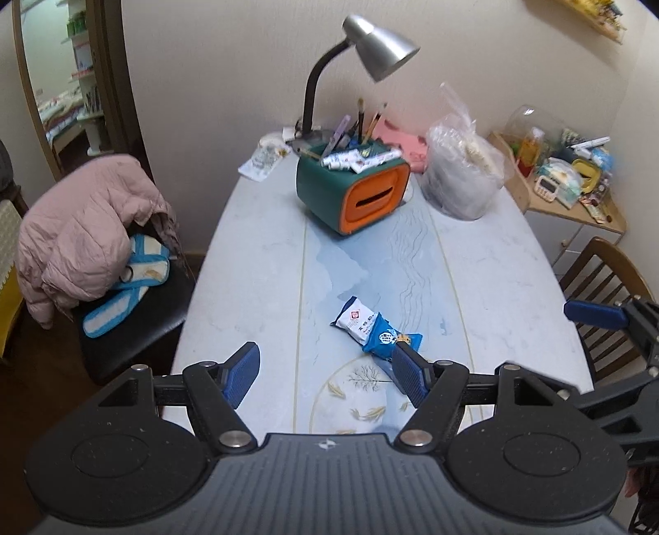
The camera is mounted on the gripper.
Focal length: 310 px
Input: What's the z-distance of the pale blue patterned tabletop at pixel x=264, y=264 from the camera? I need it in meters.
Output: 0.559
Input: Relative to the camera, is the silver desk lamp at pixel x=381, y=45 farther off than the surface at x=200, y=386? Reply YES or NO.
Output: YES
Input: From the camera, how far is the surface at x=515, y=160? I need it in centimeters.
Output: 79.6
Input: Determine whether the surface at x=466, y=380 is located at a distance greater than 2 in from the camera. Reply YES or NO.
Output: YES
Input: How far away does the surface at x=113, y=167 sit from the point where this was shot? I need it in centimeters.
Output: 72.9
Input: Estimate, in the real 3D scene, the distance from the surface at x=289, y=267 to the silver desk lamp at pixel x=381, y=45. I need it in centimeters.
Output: 50.2
